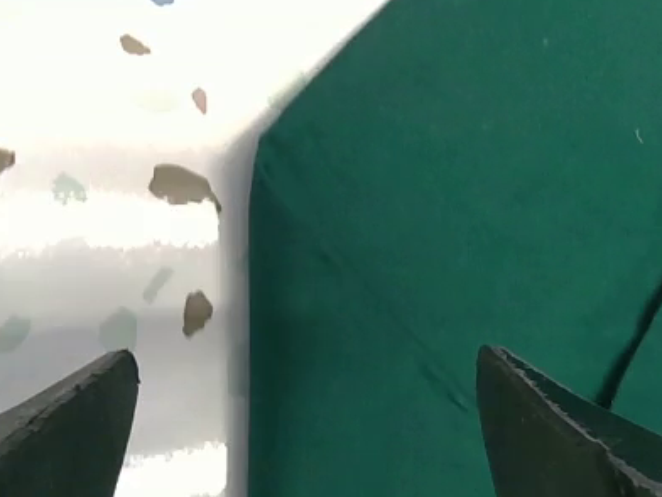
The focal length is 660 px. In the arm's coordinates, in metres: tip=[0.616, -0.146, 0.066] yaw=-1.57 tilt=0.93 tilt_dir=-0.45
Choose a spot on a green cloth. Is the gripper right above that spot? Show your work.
Green cloth: at (541, 164)
Spot straight below the gripper: (232, 331)
Error right in the picture ≈ 0.120 m
Error up in the picture ≈ 0.053 m
Picture right, in the arm's axes = (cos(yaw), sin(yaw)) = (cos(-1.57), sin(-1.57)) = (0.001, -1.000)
Picture up, in the arm's axes = (-sin(yaw), cos(yaw)) = (1.000, 0.001)
Move = error right · picture right + error up · picture up = 0.120 · (0.001, -1.000) + 0.053 · (1.000, 0.001) = (0.053, -0.120) m
New position = tip + move = (0.616, -0.146) + (0.053, -0.120) = (0.669, -0.266) m
Length of the move = √(0.053² + (-0.120)²) = 0.131 m
Lined up (within 0.02 m)? 0.131 ≥ 0.02, so no
